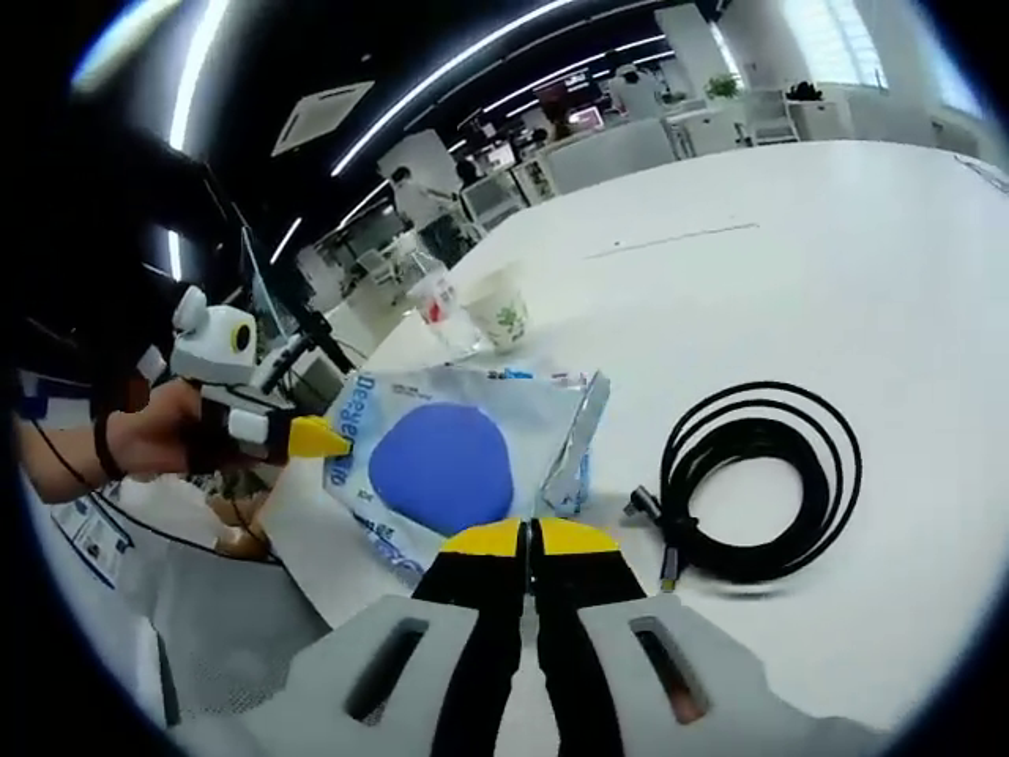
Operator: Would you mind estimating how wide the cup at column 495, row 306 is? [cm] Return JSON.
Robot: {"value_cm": 5.9}
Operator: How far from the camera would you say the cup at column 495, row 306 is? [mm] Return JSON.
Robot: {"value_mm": 349}
